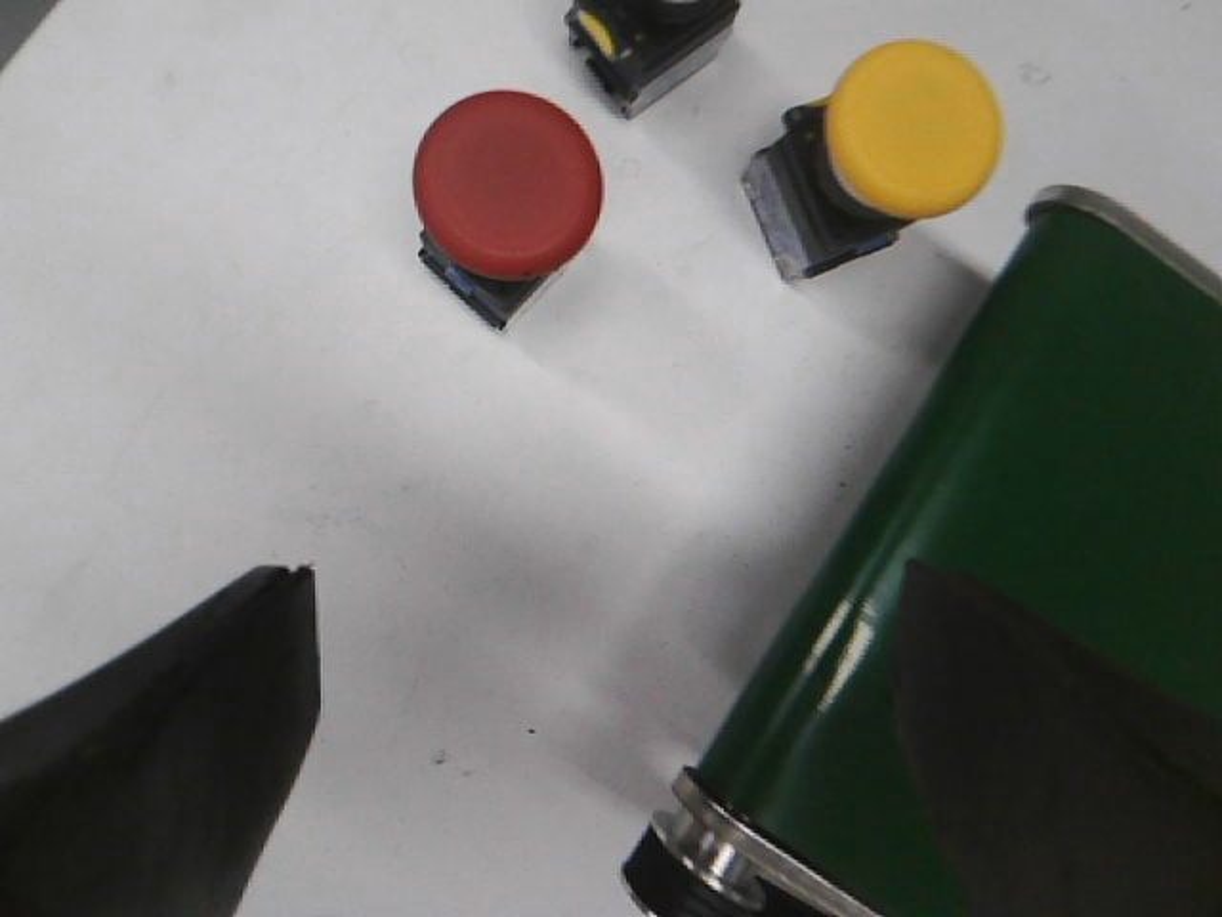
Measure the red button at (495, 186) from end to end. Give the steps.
Real size ≈ 3.7 cm
Endpoints: (415, 186), (602, 186)
Size in pixels = 602 - 415 = 187 px
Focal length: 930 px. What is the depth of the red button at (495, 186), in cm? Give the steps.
Depth = focal length × real size / size in pixels = 930 × 3.7 / 187 = 18.4 cm
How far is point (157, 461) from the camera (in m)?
0.248
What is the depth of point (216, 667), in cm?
8.5
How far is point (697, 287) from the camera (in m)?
0.268
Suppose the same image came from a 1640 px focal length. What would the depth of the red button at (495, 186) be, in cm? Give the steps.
Depth = focal length × real size / size in pixels = 1640 × 3.7 / 187 = 32.4 cm
